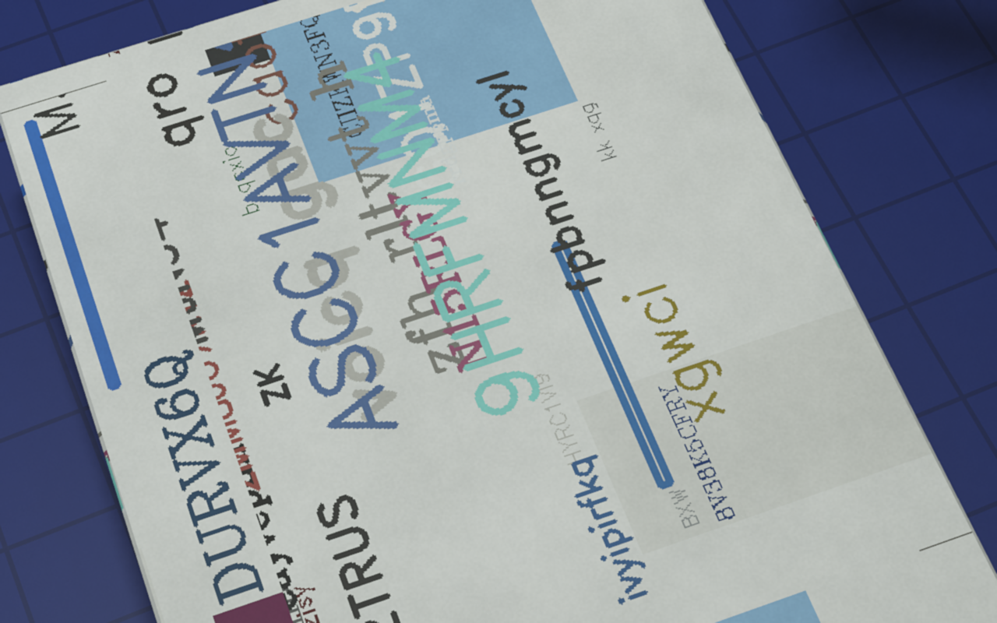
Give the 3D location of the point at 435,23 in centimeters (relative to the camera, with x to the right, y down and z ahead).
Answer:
(-1.5, -6.6, 55.5)

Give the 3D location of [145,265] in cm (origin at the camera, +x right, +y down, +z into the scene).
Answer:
(-7.7, -1.0, 52.5)

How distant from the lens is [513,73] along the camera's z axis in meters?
0.547

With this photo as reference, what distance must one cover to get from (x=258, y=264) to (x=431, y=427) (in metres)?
0.056

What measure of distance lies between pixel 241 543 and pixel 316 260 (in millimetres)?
68

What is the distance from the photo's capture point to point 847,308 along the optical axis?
514mm

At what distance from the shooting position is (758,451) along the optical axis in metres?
0.498

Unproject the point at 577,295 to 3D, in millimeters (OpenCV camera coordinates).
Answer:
(17, -3, 518)

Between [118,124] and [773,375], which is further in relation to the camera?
[118,124]

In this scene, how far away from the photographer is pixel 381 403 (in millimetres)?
506

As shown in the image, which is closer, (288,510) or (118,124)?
(288,510)

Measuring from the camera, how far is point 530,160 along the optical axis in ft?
1.757

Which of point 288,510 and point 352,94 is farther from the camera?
point 352,94

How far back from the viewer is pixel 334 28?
21.87 inches

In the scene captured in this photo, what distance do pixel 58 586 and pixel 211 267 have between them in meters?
0.079

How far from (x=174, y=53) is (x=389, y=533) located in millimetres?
132

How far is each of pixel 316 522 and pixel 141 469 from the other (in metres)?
0.039

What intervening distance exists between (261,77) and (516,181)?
6.5 centimetres

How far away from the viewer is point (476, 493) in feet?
1.625

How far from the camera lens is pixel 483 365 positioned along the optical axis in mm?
510

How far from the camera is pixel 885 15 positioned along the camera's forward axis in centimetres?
60.4
